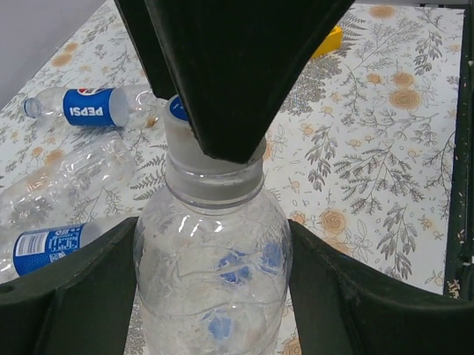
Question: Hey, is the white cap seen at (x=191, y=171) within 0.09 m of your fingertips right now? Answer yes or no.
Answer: yes

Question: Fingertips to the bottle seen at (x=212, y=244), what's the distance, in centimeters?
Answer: Distance is 4.0 cm.

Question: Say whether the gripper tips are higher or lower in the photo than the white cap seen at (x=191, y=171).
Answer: In the photo, the gripper tips appear lower than the white cap seen at (x=191, y=171).

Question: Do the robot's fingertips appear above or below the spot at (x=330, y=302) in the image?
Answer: In the image, the robot's fingertips are above the spot at (x=330, y=302).

